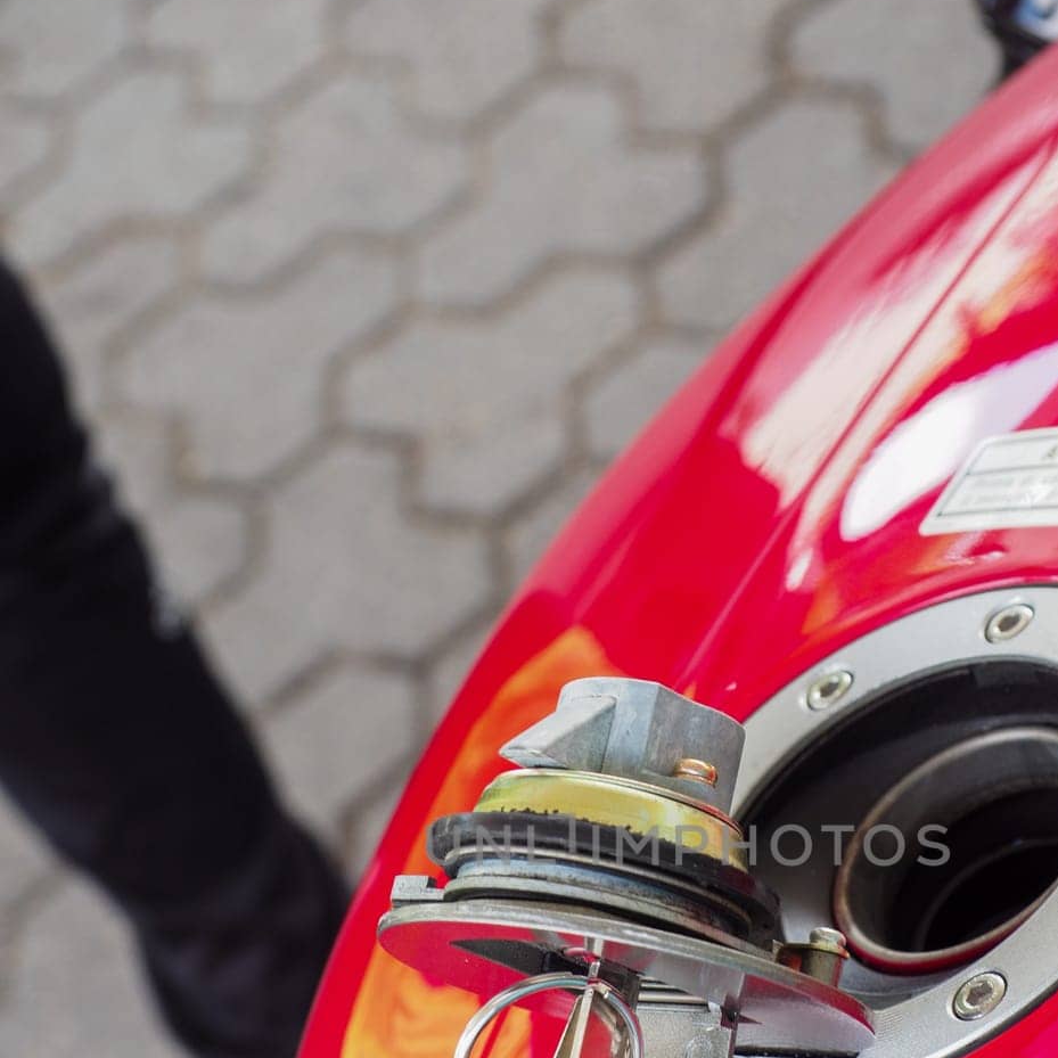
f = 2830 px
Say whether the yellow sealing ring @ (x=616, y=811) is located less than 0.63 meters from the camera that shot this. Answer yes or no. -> yes
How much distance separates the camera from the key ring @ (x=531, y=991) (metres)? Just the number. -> 0.513
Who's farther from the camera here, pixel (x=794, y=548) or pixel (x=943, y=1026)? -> pixel (x=794, y=548)
